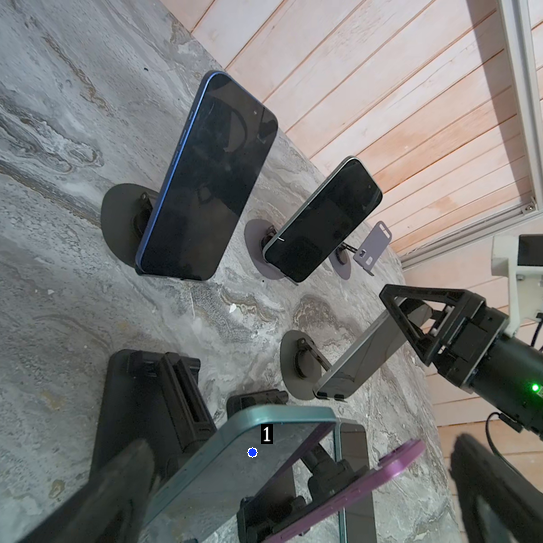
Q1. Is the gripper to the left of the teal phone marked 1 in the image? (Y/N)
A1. N

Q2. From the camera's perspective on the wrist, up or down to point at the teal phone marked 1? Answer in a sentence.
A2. Going by the hand-eye camera, the hand must shift toward the teal phone marked 1 down.

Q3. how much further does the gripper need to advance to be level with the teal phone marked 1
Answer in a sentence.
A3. Looking down the gripper's axis, the fingertips are behind the teal phone marked 1 by 1.1 in.

